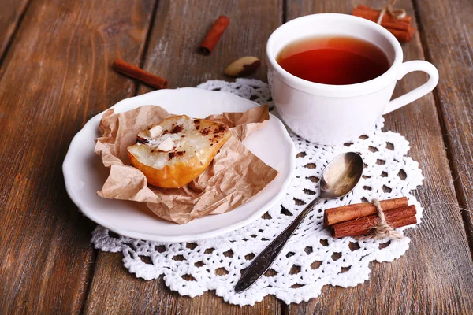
I need the width of the baked pear half. Report lengths in centimetres. Number only.
Answer:
5.0
I need the width of the white ceramic cup. Report lengths in centimetres. Number only.
Answer:
10.2
Determine the length of the baked pear half. Report lengths in centimetres. Number only.
Answer:
7.7
What's the biggest dimension of the bundle of cinnamon sticks near 368,217, in centimetres? Number only.
Answer:
6.9
the depth at the white ceramic cup, in centimetres? Number only.
Answer:
57.2
How far does the silver teaspoon lie from the point of view of this shot, in centimetres? Number only.
Answer:
58.0
Please tell me the depth of the bundle of cinnamon sticks near 368,217 as seen from the camera. Report lengths in centimetres. Number only.
Answer:
55.4
How big is the white round plate along its longest side, in centimetres? Number only.
Answer:
17.2
